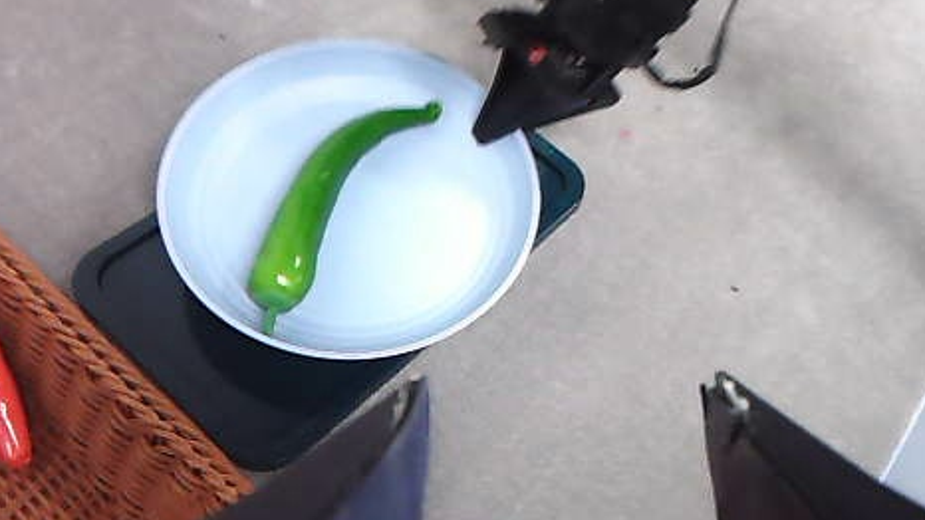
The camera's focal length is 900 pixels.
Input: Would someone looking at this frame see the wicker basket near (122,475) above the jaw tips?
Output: No.
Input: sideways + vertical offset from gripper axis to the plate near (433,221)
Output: Move the gripper 3.2 inches to the left and 4.6 inches down.
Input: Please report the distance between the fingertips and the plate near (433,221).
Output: Estimated at 16.4 inches.
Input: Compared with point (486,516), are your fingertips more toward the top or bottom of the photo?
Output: The fingertips are nearer the top of the photo than point (486,516).
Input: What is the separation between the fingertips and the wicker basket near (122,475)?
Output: Looks like 13.9 inches.
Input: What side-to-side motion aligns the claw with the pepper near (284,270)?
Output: Looks like 5.8 inches to the left.
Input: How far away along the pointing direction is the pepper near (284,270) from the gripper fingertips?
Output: I'd say 12.4 inches.
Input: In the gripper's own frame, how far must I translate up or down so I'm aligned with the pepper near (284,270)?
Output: It's 4.6 inches down in the gripper's frame.
